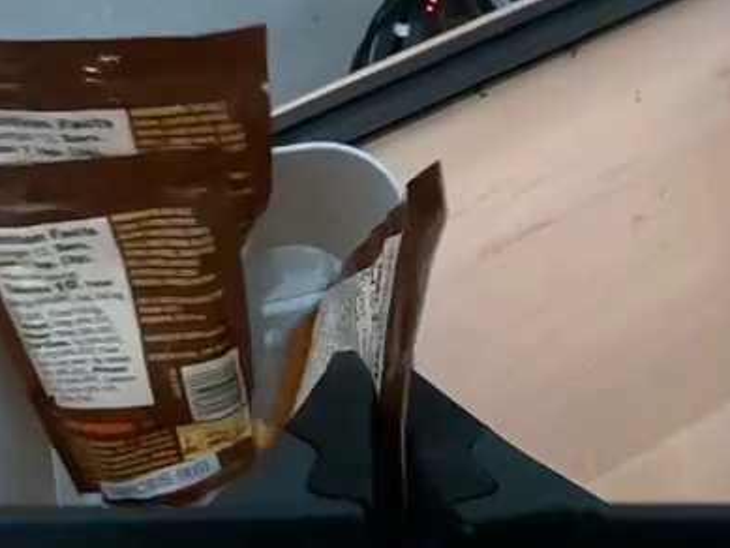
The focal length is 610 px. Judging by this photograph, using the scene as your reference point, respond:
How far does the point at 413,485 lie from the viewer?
0.232 ft

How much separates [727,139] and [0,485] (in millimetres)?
306

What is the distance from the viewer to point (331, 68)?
1154 millimetres

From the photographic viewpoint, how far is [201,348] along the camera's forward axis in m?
0.17

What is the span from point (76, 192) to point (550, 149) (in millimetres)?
193

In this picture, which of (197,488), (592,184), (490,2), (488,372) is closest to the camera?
(197,488)

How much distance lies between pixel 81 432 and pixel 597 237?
20.9cm

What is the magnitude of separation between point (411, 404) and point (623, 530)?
48mm

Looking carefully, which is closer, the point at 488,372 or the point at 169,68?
the point at 169,68

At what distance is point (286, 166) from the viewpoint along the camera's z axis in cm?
17.6

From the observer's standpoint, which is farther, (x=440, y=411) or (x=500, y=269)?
(x=500, y=269)

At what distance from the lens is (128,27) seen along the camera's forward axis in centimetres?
112.3

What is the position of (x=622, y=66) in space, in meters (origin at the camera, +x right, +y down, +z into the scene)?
(0.110, -0.090, 0.276)

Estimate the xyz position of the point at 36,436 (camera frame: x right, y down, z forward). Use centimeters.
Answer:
(-10.9, 5.4, 19.0)

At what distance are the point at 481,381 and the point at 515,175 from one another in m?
0.09

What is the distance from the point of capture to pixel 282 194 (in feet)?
0.63

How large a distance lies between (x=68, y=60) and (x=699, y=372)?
0.25m

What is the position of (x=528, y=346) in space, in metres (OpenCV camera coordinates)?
(0.063, 0.028, 0.245)

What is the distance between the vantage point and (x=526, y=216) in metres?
0.26

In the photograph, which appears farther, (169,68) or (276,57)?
(276,57)

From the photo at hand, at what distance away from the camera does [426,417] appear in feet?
0.26

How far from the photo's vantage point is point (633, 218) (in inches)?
10.33

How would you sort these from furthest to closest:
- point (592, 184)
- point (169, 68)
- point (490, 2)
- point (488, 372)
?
point (490, 2) → point (592, 184) → point (488, 372) → point (169, 68)
